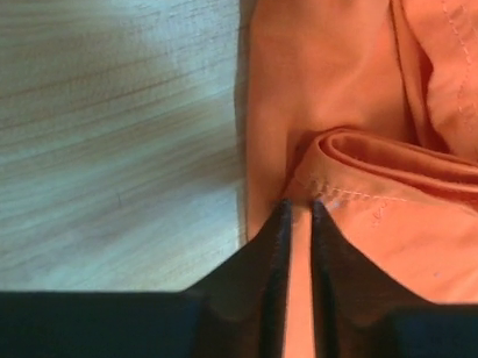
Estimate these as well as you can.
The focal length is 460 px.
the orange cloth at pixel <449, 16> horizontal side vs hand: right
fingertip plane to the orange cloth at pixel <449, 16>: 0.036m
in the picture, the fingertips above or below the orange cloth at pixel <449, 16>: below
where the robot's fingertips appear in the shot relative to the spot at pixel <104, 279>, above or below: above
